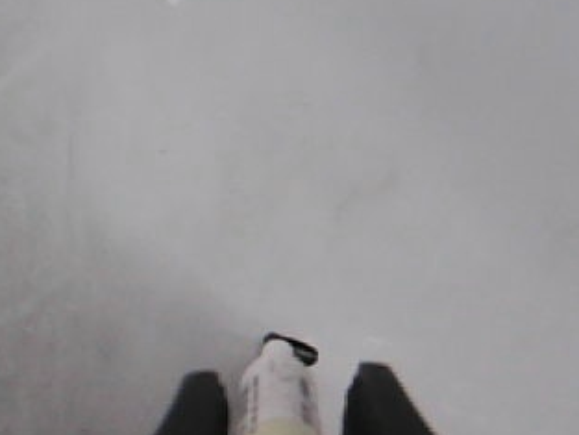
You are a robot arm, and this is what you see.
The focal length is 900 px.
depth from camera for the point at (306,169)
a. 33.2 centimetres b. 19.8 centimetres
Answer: b.
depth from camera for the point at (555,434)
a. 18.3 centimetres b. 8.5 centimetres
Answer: a.
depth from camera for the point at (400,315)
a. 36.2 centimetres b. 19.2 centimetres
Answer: b.
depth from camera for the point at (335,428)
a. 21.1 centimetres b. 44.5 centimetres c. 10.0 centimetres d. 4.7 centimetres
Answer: c.
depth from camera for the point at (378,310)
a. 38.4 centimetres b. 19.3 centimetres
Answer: b.
